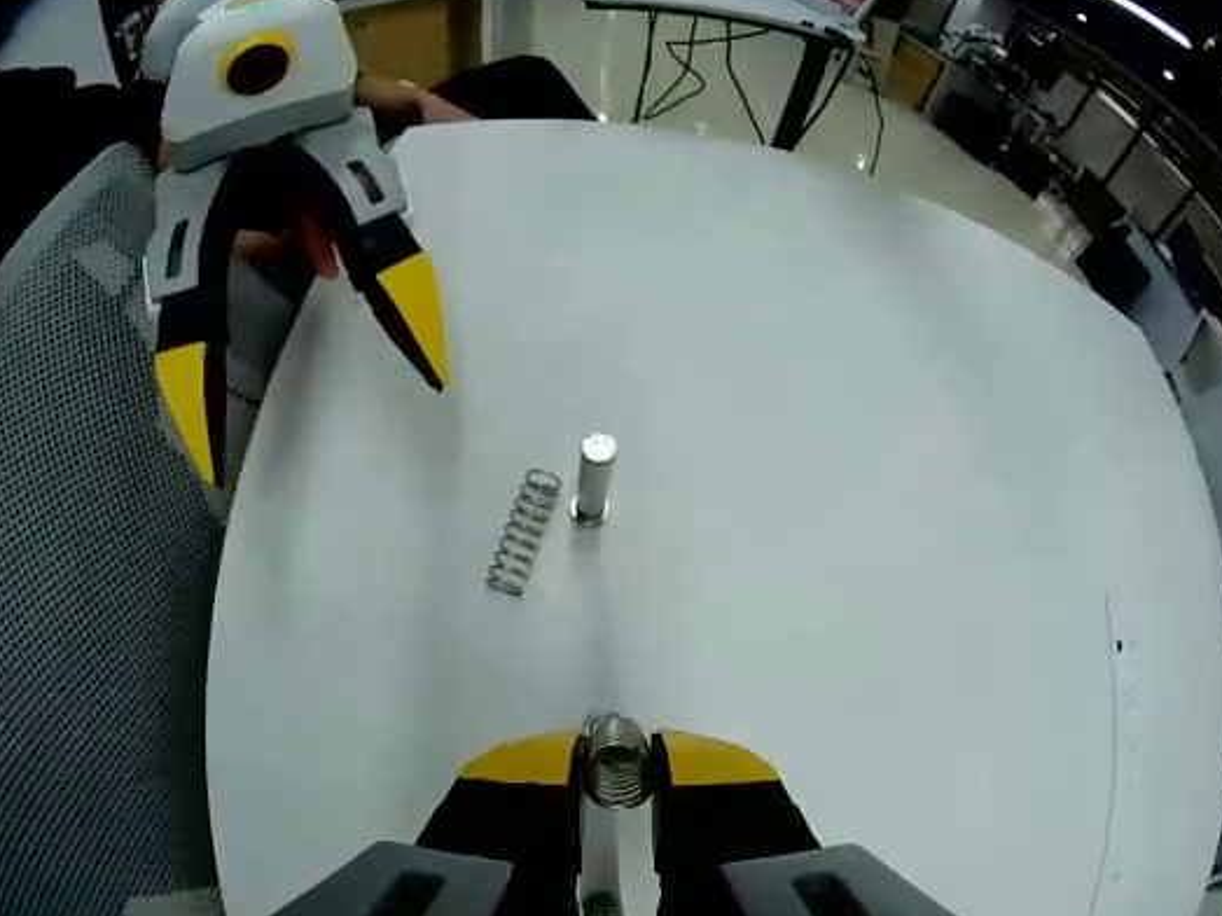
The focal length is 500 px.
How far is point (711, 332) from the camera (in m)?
0.259
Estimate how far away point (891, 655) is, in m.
0.202
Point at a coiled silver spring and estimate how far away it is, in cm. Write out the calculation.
Pixel: (538, 498)
Endpoints: (501, 592), (546, 472)
Span in the image = √((546 − 501)² + (592 − 472)²) = 128 px
Actual span ≈ 5.7 cm
Depth = focal length × actual span ÷ span in the image = 500 × 5.7 ÷ 128 = 22.3 cm
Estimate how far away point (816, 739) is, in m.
0.186
